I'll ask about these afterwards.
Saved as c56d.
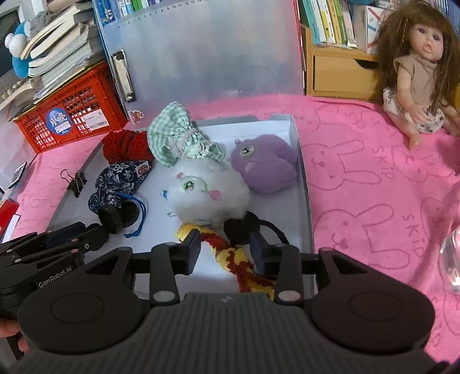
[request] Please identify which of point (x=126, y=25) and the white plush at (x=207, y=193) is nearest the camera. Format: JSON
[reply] {"estimate": "white plush at (x=207, y=193)"}
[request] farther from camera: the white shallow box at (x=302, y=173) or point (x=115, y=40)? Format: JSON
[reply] {"estimate": "point (x=115, y=40)"}
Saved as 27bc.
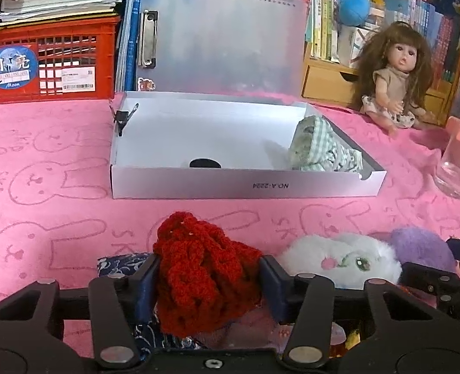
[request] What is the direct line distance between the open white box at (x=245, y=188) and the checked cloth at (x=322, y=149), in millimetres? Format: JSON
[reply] {"estimate_mm": 88}
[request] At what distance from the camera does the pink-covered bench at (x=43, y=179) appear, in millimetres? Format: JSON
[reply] {"estimate_mm": 290}
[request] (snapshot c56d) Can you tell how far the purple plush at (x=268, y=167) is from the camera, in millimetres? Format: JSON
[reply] {"estimate_mm": 201}
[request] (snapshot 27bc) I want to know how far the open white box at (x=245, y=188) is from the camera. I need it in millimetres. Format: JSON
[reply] {"estimate_mm": 310}
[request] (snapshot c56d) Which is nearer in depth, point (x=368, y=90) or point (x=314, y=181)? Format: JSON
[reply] {"estimate": "point (x=314, y=181)"}
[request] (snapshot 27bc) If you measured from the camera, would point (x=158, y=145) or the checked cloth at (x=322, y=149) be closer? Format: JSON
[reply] {"estimate": "checked cloth at (x=322, y=149)"}
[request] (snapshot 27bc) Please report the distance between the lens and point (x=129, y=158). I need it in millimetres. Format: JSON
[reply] {"estimate_mm": 339}
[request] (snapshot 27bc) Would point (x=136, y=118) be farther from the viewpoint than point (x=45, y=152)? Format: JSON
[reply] {"estimate": true}
